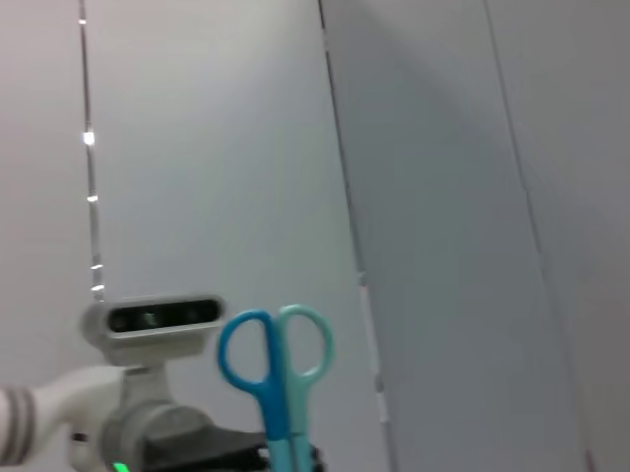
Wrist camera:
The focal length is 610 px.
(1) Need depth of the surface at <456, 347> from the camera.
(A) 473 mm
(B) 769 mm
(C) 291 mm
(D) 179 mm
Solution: B
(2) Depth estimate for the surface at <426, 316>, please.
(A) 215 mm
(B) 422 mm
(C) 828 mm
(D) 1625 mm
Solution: C
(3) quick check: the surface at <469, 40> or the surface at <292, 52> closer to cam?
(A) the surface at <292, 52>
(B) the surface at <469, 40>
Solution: B
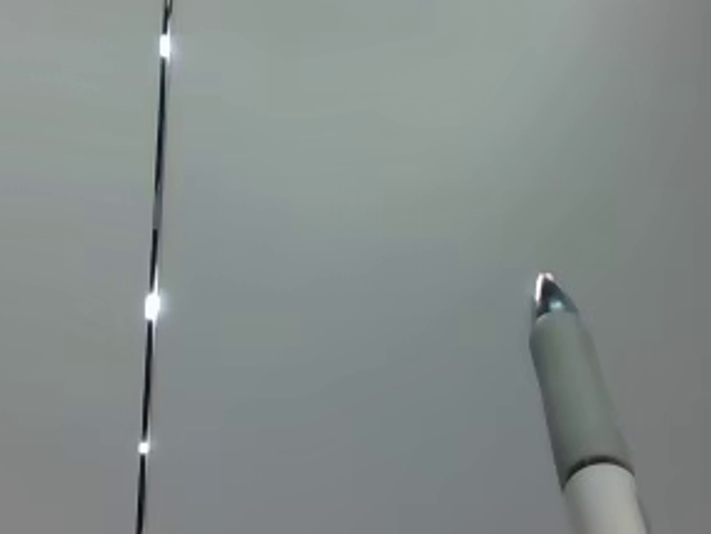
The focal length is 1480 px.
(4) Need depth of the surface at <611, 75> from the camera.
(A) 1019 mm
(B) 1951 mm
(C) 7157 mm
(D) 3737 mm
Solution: A
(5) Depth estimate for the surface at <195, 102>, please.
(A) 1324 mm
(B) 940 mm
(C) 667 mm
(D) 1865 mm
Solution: B
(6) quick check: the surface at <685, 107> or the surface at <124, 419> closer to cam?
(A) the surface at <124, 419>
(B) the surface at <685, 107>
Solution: A
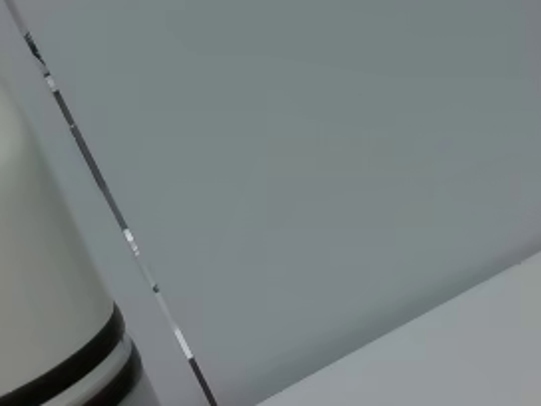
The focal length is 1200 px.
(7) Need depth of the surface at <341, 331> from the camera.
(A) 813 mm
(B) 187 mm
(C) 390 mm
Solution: A
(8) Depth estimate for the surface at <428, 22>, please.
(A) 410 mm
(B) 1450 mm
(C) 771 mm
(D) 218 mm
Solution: C
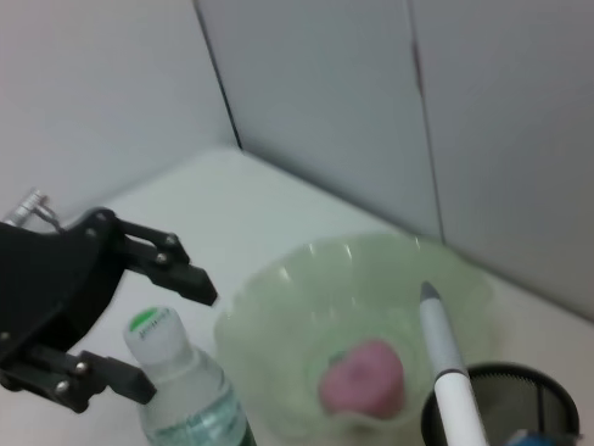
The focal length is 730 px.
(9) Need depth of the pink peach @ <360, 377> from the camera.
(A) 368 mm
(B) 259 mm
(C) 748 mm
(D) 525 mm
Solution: D
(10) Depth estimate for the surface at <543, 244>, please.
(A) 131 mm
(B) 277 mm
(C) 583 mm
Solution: C
